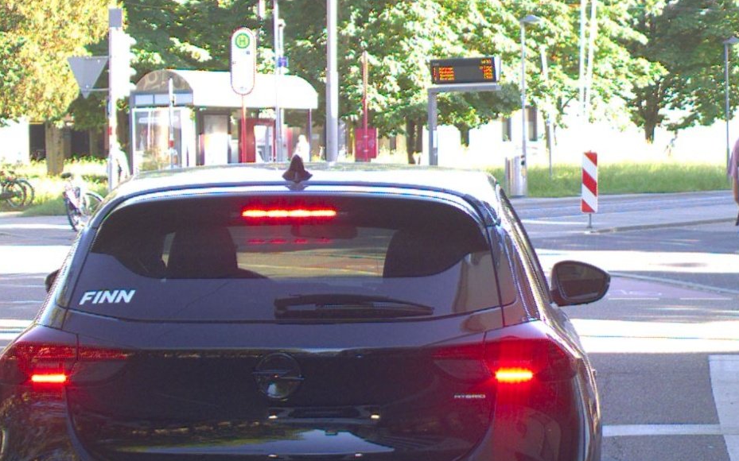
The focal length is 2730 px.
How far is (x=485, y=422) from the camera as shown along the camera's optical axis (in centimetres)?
691

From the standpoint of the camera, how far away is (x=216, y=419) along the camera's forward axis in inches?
275

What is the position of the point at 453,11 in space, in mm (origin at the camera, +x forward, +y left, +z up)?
(75394, -2330, 6019)

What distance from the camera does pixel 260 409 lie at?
7.00m

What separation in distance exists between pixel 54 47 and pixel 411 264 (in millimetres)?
57172

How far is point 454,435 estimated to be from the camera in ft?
23.0

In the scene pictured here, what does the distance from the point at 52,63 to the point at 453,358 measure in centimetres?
5746

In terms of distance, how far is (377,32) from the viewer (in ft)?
248

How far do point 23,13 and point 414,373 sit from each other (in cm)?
5751

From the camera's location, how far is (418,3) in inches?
3012

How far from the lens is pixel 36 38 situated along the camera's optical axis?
63.1 metres

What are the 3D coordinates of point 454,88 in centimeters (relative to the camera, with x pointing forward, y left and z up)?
(7658, -239, 397)

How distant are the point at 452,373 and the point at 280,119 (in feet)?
186

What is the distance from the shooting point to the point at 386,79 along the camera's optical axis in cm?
7607

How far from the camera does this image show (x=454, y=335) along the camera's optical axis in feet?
22.9

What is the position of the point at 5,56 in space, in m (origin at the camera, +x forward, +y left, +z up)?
(63.67, 8.45, 4.03)
